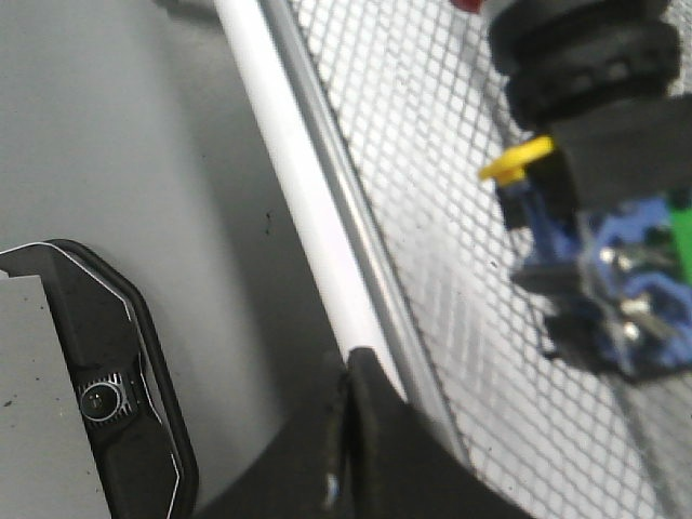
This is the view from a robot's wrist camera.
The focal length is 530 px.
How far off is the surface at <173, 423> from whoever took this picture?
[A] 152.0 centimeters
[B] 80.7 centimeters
B
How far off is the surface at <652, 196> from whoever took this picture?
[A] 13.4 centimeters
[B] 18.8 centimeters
A
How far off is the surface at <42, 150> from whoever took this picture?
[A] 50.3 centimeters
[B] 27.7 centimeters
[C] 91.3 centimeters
C
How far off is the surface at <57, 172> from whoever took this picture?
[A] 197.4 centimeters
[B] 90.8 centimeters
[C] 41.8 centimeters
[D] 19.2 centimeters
B
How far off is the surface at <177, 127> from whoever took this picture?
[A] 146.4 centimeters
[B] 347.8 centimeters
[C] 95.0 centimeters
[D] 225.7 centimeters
C
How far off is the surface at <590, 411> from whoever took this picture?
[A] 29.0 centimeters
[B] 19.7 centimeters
B
